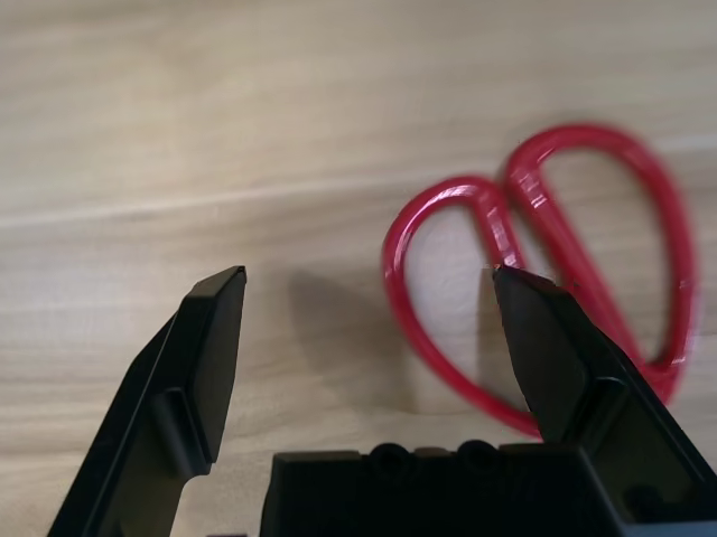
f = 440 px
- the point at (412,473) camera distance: 6.5 centimetres
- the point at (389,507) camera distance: 6.1 centimetres
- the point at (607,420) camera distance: 8.2 centimetres
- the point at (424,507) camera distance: 6.1 centimetres
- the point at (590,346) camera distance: 8.8 centimetres
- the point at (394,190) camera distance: 15.4 centimetres
